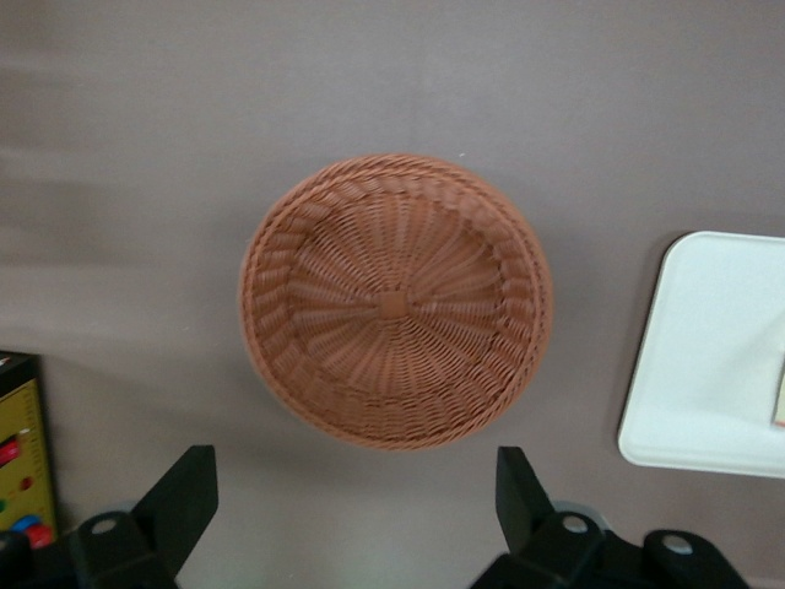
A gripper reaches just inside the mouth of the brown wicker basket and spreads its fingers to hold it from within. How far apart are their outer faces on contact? Approximately 275 millimetres.
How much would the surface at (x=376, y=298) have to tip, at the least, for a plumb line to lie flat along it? Approximately 89°.
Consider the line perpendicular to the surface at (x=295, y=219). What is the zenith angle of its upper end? Approximately 59°.
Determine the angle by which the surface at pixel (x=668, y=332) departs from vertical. Approximately 90°.
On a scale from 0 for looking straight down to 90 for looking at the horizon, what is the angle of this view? Approximately 17°.
